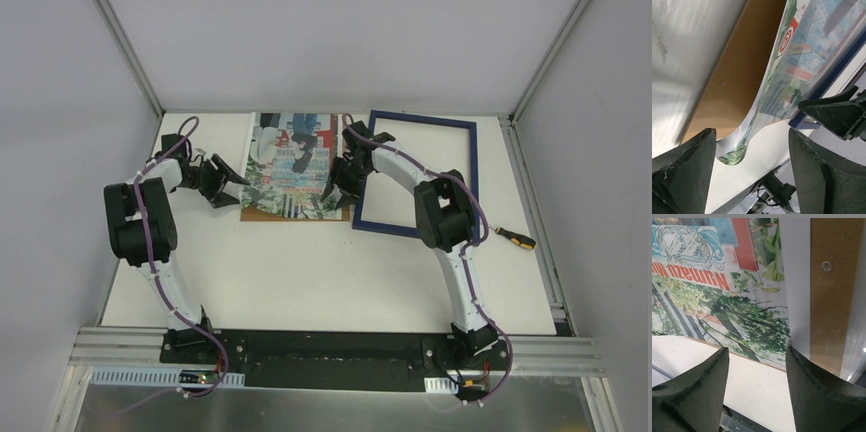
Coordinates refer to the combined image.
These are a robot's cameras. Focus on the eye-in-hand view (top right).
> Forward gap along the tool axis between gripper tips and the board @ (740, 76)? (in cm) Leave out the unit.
5.6
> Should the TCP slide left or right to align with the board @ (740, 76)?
left
